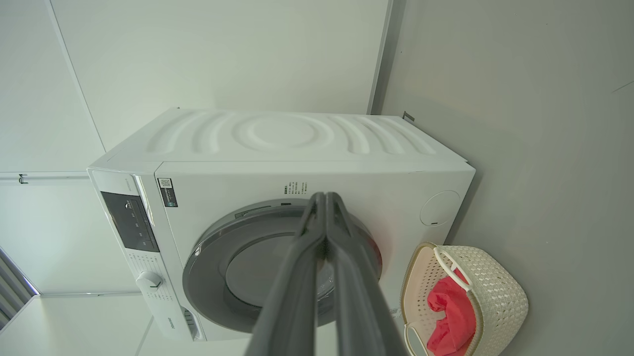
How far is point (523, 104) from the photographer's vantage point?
1.131ft

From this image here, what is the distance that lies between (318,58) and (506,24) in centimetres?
58.0

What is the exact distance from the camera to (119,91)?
77.0cm

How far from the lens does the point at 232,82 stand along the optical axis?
2.670 ft

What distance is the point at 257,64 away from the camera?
0.796 metres

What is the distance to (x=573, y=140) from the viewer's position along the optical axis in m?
0.282

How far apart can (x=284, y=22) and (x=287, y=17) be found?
0.065ft

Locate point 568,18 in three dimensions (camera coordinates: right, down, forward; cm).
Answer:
(30.1, -21.4, 26.2)

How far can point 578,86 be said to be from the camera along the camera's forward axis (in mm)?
269

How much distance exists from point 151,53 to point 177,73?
0.087m

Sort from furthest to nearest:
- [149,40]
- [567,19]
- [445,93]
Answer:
[149,40] → [445,93] → [567,19]

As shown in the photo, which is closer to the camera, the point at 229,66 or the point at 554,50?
the point at 554,50

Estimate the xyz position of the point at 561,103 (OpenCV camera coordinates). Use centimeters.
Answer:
(31.4, -12.0, 29.1)

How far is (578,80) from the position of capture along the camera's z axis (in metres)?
0.267

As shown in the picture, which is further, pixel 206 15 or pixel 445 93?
pixel 206 15

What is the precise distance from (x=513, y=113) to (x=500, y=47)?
0.360 feet

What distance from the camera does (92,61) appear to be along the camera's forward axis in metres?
0.715
